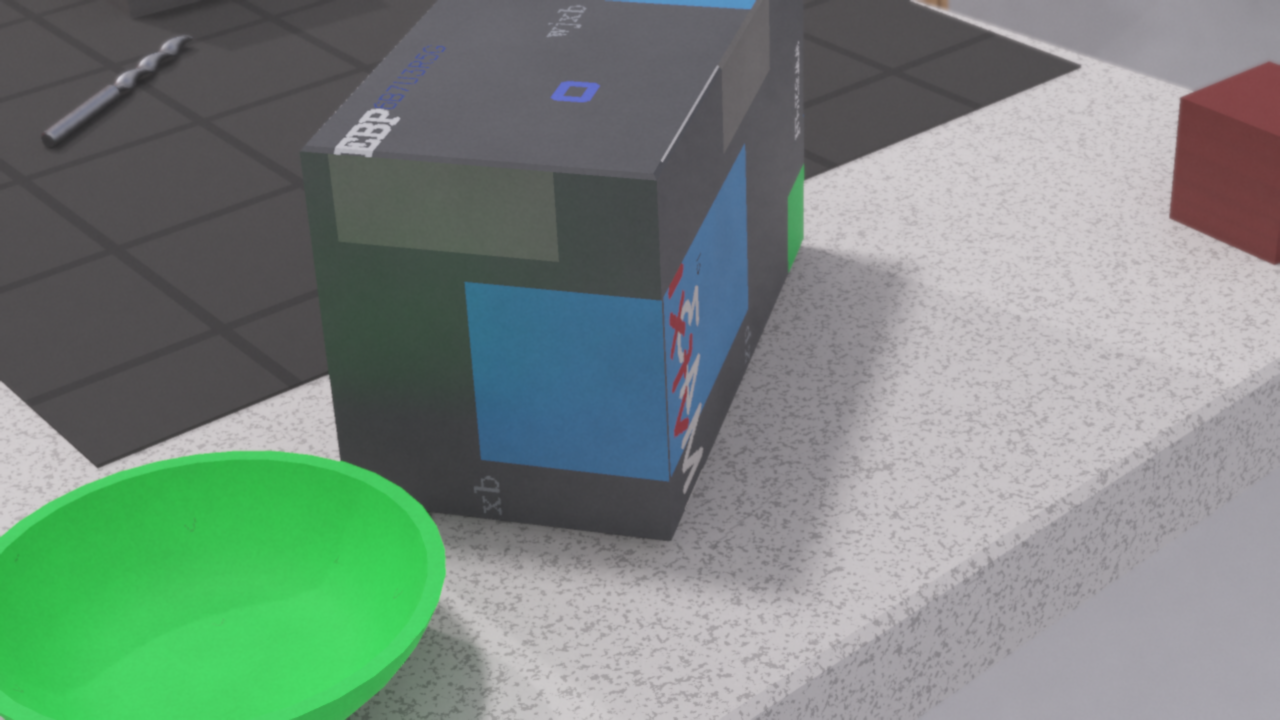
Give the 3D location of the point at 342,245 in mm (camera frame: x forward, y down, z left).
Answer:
(388, -20, 52)

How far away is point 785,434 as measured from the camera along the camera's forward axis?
0.435 meters

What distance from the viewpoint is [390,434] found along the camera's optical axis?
0.407 metres

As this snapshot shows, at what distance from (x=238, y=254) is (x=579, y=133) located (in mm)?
153

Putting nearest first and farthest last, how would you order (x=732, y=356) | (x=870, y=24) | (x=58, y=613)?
(x=58, y=613)
(x=732, y=356)
(x=870, y=24)

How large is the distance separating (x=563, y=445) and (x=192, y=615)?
2.82 inches

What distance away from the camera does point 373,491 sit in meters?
0.386

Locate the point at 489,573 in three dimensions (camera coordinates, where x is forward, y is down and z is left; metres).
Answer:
(0.399, 0.039, 0.027)

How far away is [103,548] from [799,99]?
18.2cm

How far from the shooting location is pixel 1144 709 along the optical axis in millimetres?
1470

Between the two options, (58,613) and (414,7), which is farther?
(414,7)

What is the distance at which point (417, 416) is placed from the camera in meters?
0.403

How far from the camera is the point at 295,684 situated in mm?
367

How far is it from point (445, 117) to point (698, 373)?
0.221ft

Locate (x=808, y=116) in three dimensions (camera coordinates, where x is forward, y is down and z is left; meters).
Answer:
(0.561, -0.062, -0.043)

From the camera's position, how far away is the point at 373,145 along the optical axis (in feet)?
1.246

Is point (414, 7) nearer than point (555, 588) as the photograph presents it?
No

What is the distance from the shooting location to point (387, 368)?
0.399 m

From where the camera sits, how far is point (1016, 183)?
52.5 centimetres

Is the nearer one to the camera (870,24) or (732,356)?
(732,356)

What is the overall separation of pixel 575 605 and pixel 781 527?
0.043 metres

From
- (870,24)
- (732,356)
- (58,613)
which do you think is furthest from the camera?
(870,24)
